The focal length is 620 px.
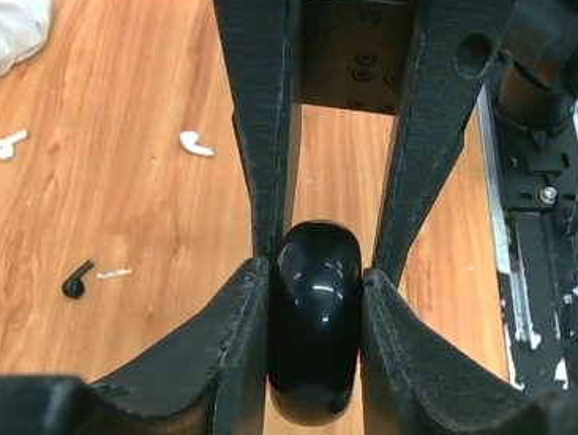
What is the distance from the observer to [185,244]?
1.612 feet

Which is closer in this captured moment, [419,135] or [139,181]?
[419,135]

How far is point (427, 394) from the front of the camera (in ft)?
0.239

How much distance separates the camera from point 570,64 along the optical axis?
16.25 inches

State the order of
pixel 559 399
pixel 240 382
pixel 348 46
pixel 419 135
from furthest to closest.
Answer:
1. pixel 348 46
2. pixel 419 135
3. pixel 240 382
4. pixel 559 399

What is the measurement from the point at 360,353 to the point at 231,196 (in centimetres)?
38.9

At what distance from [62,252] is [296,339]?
0.403 metres

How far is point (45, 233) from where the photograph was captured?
50.2cm

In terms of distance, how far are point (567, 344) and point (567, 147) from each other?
0.167 metres

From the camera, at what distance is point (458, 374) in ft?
0.268

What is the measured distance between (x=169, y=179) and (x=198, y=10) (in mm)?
196

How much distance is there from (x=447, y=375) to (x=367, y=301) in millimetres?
35

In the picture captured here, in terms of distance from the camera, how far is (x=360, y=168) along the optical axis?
51.7 centimetres

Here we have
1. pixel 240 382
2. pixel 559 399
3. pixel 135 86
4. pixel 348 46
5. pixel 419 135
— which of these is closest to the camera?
pixel 559 399

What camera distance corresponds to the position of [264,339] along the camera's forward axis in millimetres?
123

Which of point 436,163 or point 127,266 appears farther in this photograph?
point 127,266

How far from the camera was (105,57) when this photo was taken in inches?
23.08

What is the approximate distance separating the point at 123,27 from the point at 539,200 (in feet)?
1.369

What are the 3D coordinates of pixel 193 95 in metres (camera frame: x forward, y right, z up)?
(0.560, -0.086, 0.110)

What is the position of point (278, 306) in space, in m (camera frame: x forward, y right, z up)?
(0.136, -0.002, -0.019)

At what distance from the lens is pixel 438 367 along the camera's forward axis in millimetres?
84

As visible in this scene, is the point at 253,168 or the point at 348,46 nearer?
the point at 253,168

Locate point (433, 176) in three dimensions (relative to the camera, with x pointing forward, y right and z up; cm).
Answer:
(14.8, 3.5, 1.0)
